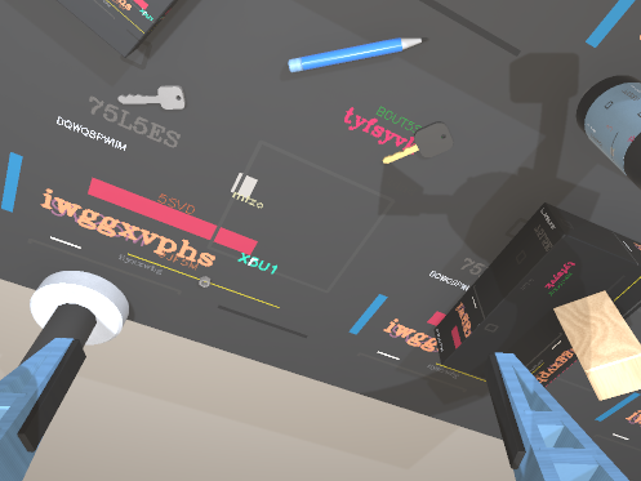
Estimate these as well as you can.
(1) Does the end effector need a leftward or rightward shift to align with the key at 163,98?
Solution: Left
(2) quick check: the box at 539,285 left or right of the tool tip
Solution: Right
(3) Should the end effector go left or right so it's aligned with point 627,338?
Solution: Right
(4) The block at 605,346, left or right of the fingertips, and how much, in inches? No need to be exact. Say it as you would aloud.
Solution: Nine inches to the right
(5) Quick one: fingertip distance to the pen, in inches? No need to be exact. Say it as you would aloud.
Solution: Ten inches
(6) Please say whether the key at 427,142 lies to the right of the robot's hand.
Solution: Yes
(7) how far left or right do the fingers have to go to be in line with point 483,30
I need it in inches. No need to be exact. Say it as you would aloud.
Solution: Four inches to the right
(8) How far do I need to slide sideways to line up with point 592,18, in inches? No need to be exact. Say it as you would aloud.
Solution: Seven inches to the right
